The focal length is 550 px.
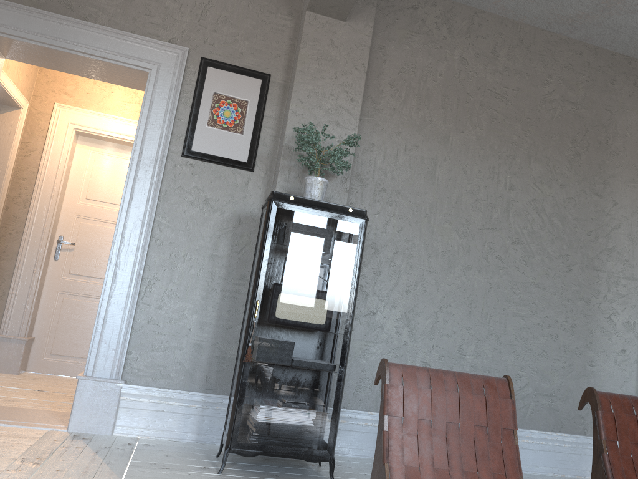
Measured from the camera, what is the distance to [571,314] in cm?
409

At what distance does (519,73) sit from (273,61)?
189cm

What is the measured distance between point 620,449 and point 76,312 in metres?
4.55

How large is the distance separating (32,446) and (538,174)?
12.0 ft

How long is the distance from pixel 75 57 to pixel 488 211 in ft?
9.61

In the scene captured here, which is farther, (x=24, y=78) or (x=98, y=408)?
(x=24, y=78)

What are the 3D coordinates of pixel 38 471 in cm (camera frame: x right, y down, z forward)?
(-131, 100, 238)

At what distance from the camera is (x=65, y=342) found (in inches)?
195

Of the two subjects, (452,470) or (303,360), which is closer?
(452,470)

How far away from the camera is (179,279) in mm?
3388

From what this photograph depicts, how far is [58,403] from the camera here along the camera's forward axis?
12.5ft

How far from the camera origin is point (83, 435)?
3075 mm

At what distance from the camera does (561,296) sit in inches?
161

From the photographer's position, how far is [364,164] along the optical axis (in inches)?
149

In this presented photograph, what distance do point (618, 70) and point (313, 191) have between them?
296 centimetres

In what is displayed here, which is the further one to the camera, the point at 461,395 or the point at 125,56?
the point at 125,56

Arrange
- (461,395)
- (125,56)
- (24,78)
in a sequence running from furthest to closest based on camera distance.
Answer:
(24,78) > (125,56) > (461,395)

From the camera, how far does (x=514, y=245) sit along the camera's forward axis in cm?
403

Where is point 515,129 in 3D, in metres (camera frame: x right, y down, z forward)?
(1.30, -0.83, 4.14)

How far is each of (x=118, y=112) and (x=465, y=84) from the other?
3.18 m

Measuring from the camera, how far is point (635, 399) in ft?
7.09

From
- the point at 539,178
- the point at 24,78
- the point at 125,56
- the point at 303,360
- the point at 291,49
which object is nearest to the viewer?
the point at 303,360

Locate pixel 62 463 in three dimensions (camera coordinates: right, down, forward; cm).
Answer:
(-128, 103, 253)
